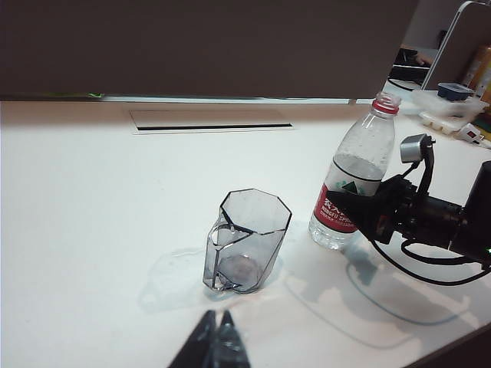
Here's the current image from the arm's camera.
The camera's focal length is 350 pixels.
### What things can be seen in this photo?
The photo shows a white table, a clear cup, a plastic bottle with a red label, a black robot gripper at the right, black gripper fingers at the bottom edge, and some containers in the background.

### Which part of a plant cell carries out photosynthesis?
The chloroplast

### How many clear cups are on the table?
There is one clear cup on the table.

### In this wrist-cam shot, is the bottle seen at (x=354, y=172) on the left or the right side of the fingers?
right

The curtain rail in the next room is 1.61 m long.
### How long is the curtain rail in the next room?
The curtain rail in the next room is 1.61 m long.

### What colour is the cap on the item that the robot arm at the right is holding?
The cap is red.

